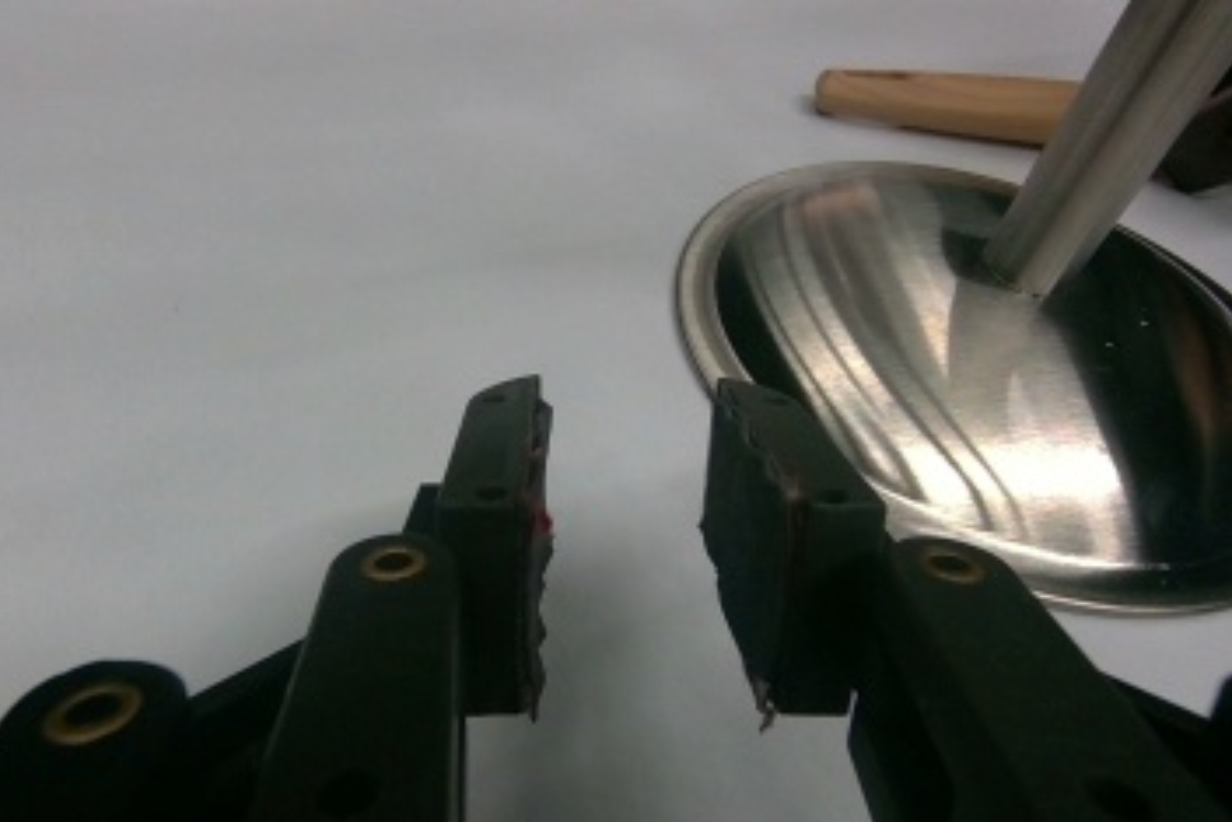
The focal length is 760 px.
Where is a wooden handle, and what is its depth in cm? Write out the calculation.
Position in the image: (1006, 110)
Edge pixels: (942, 132), (947, 76)
Size in the image = √((947 − 942)² + (132 − 76)²) = 56 px
Actual size ≈ 1.6 cm
Depth = focal length × actual size / size in the image = 760 × 1.6 / 56 = 21.7 cm
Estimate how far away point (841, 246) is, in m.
0.194
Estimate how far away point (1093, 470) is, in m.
0.152
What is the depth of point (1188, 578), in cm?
13.7
